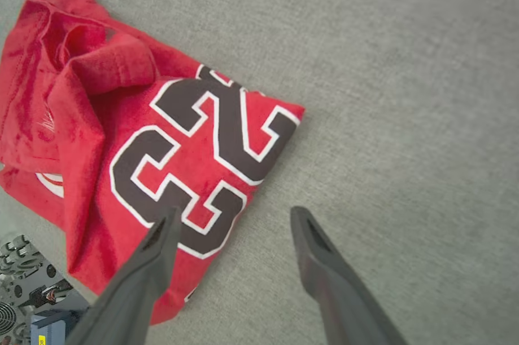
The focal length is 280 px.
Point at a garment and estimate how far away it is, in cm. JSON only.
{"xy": [134, 135], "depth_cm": 15.1}
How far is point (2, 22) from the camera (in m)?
0.259
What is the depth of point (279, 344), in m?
0.163
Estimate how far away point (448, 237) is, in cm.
13.1
